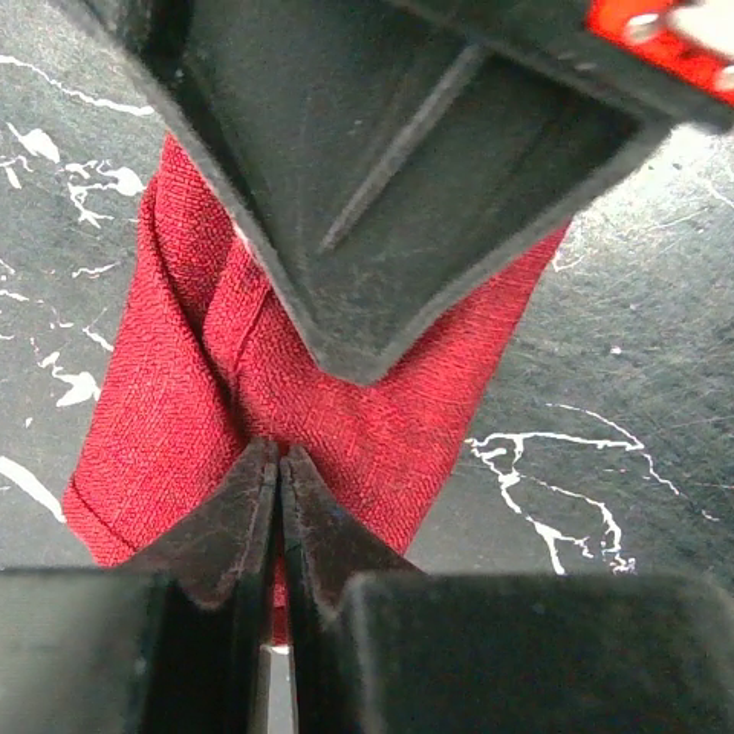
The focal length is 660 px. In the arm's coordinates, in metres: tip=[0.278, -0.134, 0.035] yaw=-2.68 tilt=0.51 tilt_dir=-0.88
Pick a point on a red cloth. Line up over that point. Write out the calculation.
Red cloth: pixel (216, 381)
Where the gripper would land: (289, 409)
Error right in the image ≈ -0.013 m
Error up in the image ≈ 0.017 m
Image right, in the arm's axes = (cos(yaw), sin(yaw)) = (cos(-2.68), sin(-2.68)) = (-0.895, -0.445)
Image up, in the arm's axes = (-sin(yaw), cos(yaw)) = (0.445, -0.895)
Move = error right * image right + error up * image up = -0.013 * (-0.895, -0.445) + 0.017 * (0.445, -0.895) = (0.019, -0.009) m
Target = tip + move = (0.278, -0.134) + (0.019, -0.009) = (0.297, -0.143) m
Distance to move = sqrt(0.019^2 + (-0.009)^2) = 0.021 m
Already lined up (within 0.02 m)? 0.021 >= 0.02, so no
